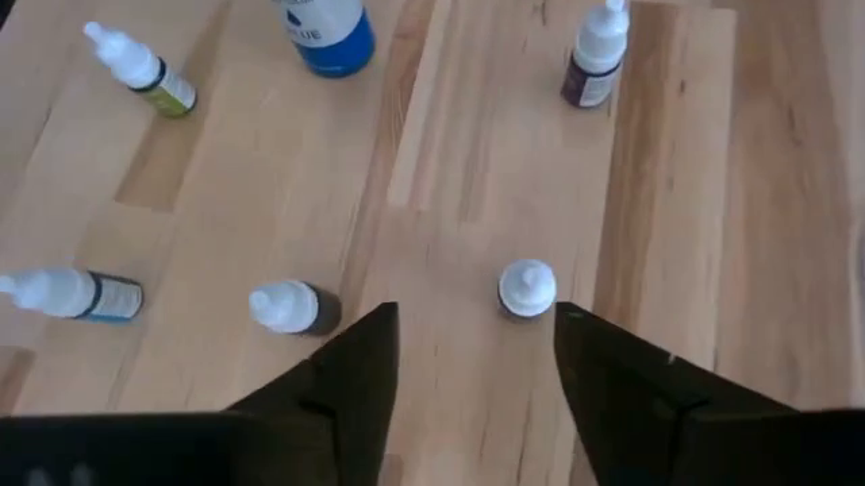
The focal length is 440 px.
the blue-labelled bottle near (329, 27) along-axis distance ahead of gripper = 9.2 centimetres
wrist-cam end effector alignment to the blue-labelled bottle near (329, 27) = left: 5.3 centimetres / up: 7.5 centimetres
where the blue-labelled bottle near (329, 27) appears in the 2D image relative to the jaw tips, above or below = above
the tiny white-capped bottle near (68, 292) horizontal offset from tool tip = left: 13.9 centimetres
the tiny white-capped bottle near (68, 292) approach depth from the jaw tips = 3.9 centimetres
